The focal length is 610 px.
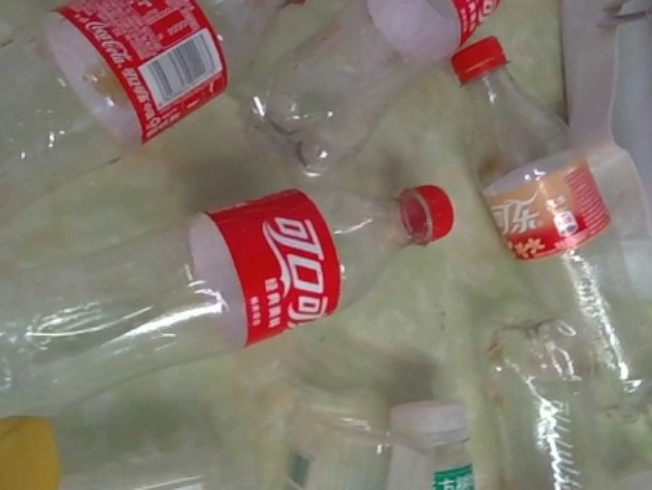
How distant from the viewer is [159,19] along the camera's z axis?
234 millimetres

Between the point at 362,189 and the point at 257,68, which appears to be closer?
the point at 257,68

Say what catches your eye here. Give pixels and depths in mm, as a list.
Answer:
- bottles (264, 277): 246 mm

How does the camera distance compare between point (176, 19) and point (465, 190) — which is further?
point (465, 190)

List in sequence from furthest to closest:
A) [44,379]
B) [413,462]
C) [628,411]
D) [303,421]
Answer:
[628,411], [303,421], [413,462], [44,379]

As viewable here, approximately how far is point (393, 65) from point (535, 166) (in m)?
0.102

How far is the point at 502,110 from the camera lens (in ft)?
1.139

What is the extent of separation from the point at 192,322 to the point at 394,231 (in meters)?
0.110

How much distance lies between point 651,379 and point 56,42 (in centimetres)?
35.9

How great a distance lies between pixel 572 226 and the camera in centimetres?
33.2

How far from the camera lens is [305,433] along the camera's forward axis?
0.291 metres

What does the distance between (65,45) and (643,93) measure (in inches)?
12.51

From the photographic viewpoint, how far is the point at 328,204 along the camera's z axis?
275mm

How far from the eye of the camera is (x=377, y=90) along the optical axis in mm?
296

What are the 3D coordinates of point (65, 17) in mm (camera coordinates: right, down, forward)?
(-97, -85, 226)

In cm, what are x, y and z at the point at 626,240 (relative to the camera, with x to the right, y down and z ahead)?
(18.9, -0.3, 37.4)

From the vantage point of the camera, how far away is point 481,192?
0.377 meters

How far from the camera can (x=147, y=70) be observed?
0.763 ft
